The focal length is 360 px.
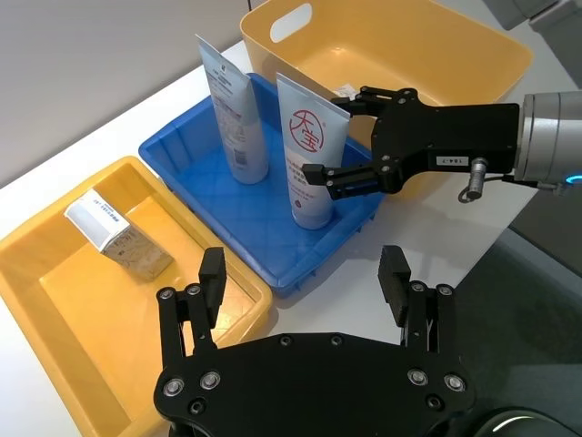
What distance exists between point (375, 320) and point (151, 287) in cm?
24.4

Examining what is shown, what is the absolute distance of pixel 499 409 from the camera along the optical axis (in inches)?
42.41

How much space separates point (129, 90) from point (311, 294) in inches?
15.58

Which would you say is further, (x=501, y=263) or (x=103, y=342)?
(x=501, y=263)

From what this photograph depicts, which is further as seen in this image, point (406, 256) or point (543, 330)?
point (543, 330)

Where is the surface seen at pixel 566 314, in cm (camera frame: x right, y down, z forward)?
(94.7, 32.8, 121.6)

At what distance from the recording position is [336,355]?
10.9 centimetres

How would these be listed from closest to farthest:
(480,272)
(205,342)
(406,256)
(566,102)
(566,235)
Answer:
(205,342) → (566,102) → (406,256) → (566,235) → (480,272)

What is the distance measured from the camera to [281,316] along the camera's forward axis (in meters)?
0.37

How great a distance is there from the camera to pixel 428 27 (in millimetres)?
469

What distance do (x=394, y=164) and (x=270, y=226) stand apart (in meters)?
0.22

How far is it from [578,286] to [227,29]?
1.43 meters

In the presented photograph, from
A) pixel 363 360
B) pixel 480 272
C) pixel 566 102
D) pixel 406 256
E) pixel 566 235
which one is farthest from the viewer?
pixel 480 272

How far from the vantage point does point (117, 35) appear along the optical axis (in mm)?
461

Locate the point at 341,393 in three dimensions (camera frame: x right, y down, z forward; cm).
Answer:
(1.4, 4.8, 9.8)

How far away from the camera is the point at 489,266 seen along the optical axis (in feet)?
4.29

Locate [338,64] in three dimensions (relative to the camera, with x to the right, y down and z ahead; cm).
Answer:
(7.7, -24.5, 56.5)

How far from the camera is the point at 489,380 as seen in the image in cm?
112.0

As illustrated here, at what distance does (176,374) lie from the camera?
0.11m

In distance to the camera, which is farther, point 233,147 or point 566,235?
point 566,235

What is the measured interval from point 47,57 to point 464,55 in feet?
1.67

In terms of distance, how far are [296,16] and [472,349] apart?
3.667 feet

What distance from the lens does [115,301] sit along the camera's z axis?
387 mm
